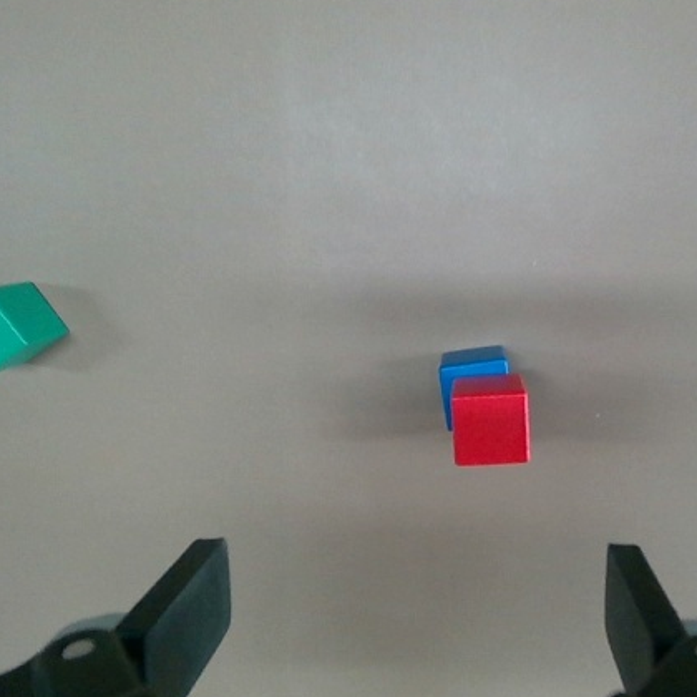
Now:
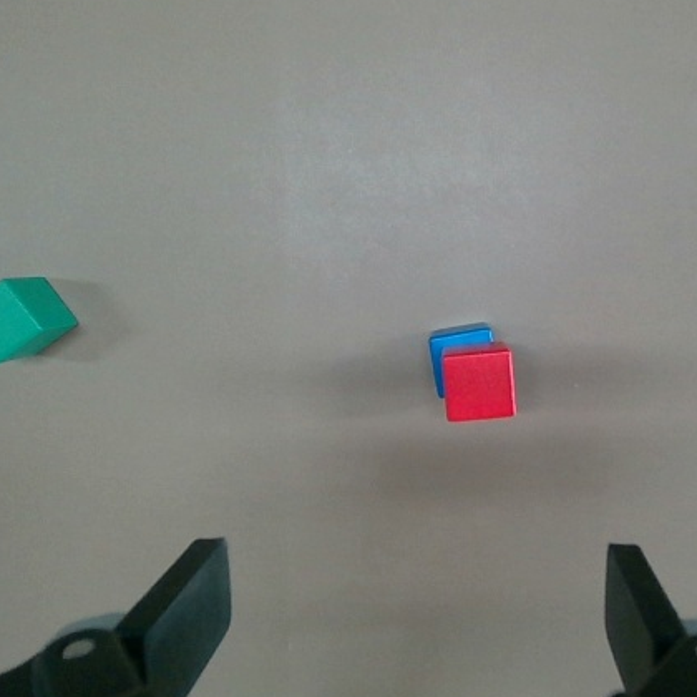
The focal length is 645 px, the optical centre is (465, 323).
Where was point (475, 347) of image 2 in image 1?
[488, 384]
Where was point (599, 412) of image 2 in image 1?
[621, 444]
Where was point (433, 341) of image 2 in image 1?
[444, 369]
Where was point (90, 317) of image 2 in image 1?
[81, 326]
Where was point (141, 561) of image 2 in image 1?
[137, 576]
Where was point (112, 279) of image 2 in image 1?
[103, 286]
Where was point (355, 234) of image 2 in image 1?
[363, 246]
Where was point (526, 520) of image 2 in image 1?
[537, 552]
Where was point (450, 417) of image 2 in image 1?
[458, 460]
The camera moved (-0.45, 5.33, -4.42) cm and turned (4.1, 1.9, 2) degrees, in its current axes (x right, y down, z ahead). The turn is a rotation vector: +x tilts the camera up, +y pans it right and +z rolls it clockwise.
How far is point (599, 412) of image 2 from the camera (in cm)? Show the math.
In image 1: (621, 444)
Lens distortion: small
Corrected for the turn = (621, 444) rotated by (-4.1, -1.9, -2) degrees = (606, 486)
Parallax in y = 486 − 412 = 74 px
Pixels from centre = 486 − 323 = 163 px
Depth = (focal length × move down − pixels from centre × move ahead) ÷ parallax = (645 × 5.33 − 163 × (-4.42)) ÷ 74 = (3437.85 − (-720.46)) ÷ 74 = 4158.31 ÷ 74 = 56.2 cm
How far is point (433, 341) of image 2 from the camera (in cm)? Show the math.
In image 1: (444, 369)
Lens distortion: small
Corrected for the turn = (444, 369) rotated by (-4.1, -1.9, -2) degrees = (425, 417)
Parallax in y = 417 − 341 = 76 px
Pixels from centre = 417 − 323 = 94 px
Depth = (focal length × move down − pixels from centre × move ahead) ÷ parallax = (645 × 5.33 − 94 × (-4.42)) ÷ 76 = (3437.85 − (-415.48)) ÷ 76 = 3853.33 ÷ 76 = 50.7 cm
